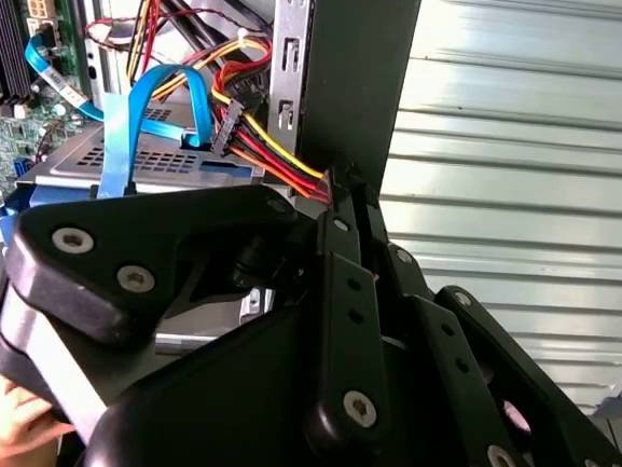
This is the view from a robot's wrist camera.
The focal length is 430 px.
Looking through the camera, the point at (194, 342) is about 0.230 m away.
From the viewpoint of this photo, the point at (307, 29) is 0.149 m away.
The point at (402, 101) and the point at (612, 352) differ in depth, and the closer of them is the point at (402, 101).
Given the point at (530, 325) and the point at (32, 3), the farther one from the lens is the point at (530, 325).
The z-distance from the camera to the point at (199, 169) is 0.229 m.
